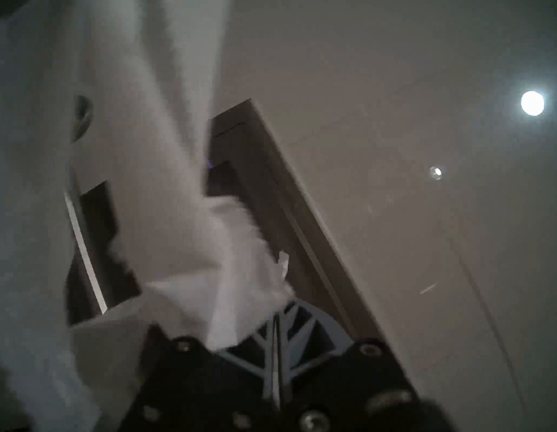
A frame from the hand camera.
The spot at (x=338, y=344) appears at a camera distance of 3.0 inches.
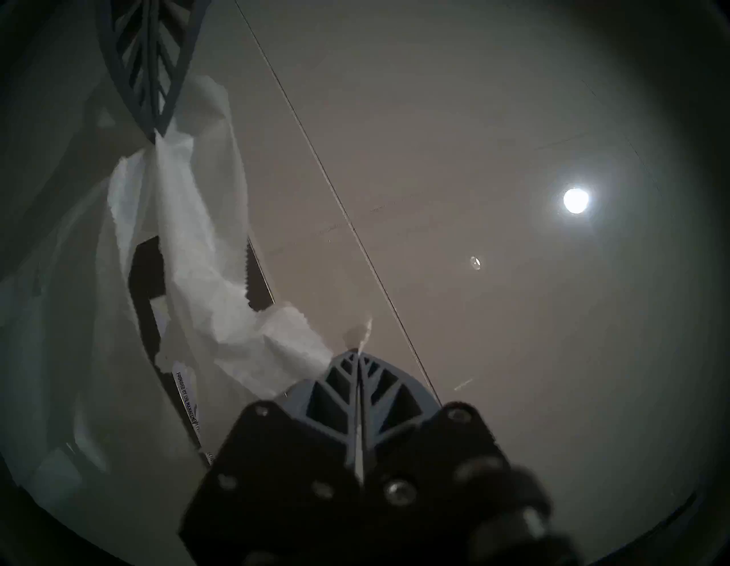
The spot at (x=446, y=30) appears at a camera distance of 17.2 inches.
